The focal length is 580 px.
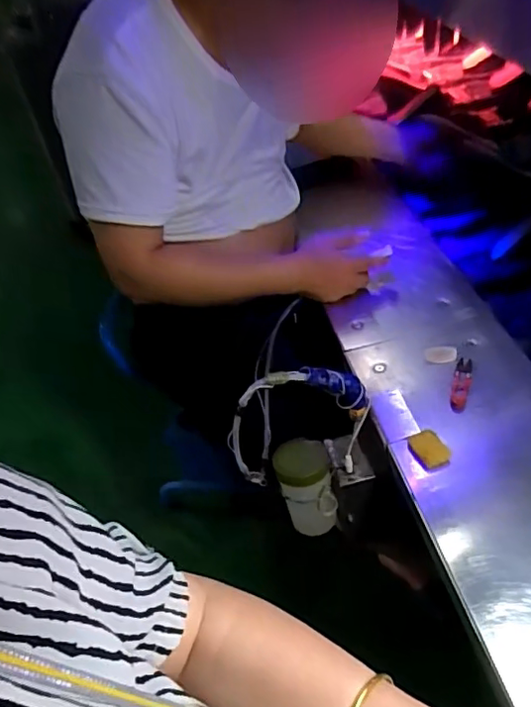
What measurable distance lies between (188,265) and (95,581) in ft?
2.301

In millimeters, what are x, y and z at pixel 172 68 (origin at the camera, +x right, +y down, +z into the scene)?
(-120, -385, 893)

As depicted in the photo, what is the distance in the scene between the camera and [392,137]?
1.185 m

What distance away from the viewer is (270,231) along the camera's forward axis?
40.96 inches

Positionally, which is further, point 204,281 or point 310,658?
point 204,281

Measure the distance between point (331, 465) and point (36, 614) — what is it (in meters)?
0.576

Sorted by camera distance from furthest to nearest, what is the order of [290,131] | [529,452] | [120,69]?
[290,131] > [120,69] > [529,452]

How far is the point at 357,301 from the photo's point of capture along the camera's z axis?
952mm

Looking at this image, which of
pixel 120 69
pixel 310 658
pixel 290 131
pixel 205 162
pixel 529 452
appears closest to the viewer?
pixel 310 658

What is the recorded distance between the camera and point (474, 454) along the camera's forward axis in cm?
67.1

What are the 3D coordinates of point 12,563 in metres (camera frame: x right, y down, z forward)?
(-0.096, 0.083, 0.226)

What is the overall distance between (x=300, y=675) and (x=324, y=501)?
1.521 feet

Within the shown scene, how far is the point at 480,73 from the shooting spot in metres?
1.874

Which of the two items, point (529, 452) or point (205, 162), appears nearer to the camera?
point (529, 452)

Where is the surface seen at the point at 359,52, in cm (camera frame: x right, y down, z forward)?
(21.5, -63.8, 134.3)

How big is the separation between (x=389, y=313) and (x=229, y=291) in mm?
258

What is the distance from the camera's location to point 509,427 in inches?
27.25

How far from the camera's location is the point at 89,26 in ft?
2.665

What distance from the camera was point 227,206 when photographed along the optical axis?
3.272ft

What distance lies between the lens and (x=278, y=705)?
0.311 m

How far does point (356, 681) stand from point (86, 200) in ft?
2.554

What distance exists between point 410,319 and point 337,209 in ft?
1.711

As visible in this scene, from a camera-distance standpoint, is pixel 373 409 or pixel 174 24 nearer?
pixel 373 409
